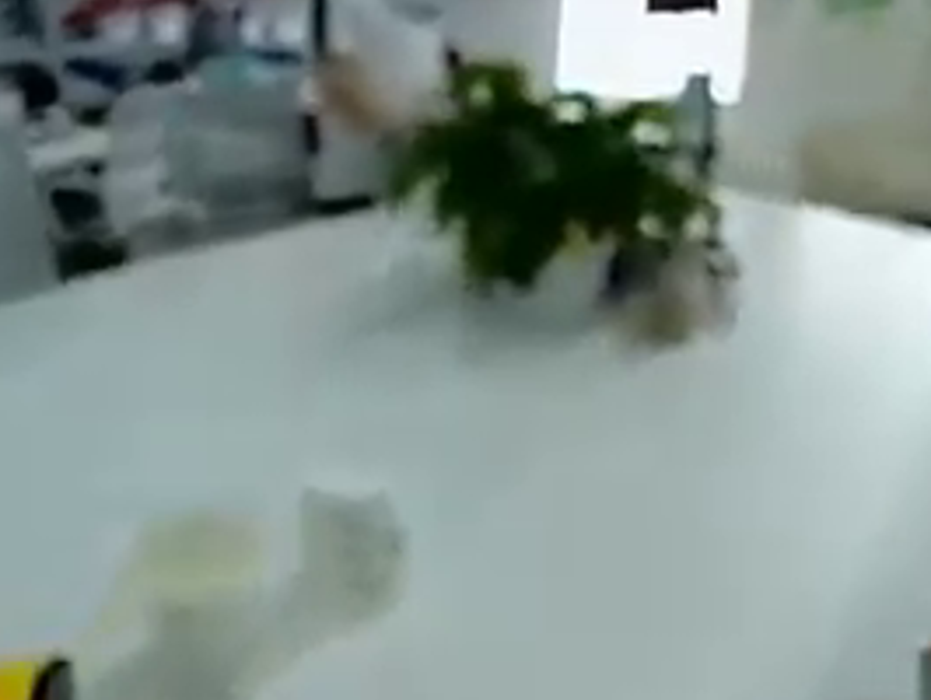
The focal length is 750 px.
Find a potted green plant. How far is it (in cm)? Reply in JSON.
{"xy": [537, 183], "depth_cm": 77.0}
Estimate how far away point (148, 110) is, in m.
2.45
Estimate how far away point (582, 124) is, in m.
0.82
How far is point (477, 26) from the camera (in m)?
6.25
